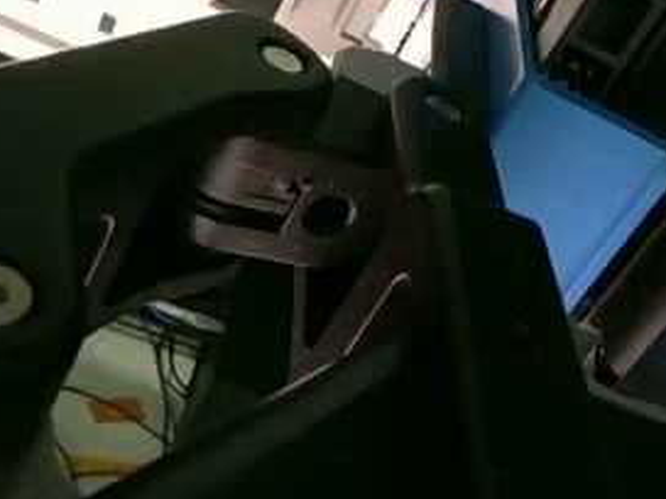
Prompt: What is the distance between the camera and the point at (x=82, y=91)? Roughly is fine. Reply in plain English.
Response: The estimated depth of the point at (x=82, y=91) from the camera is 9 cm.

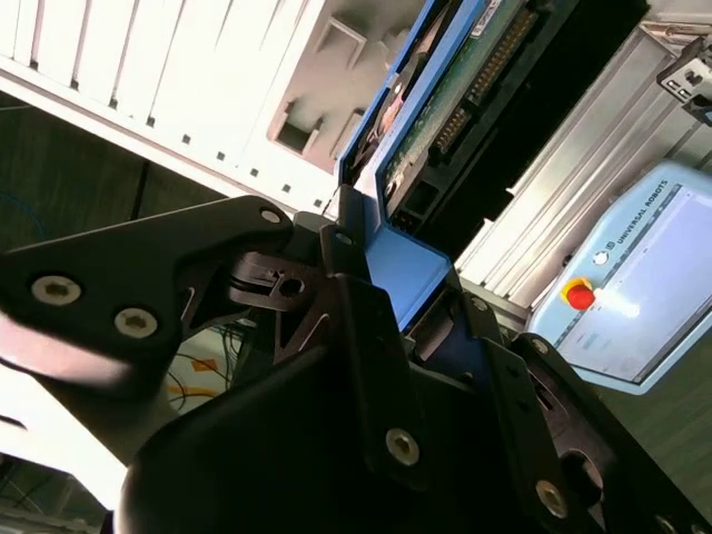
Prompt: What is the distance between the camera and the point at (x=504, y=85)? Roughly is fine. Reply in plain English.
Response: The estimated depth of the point at (x=504, y=85) from the camera is 12 cm.

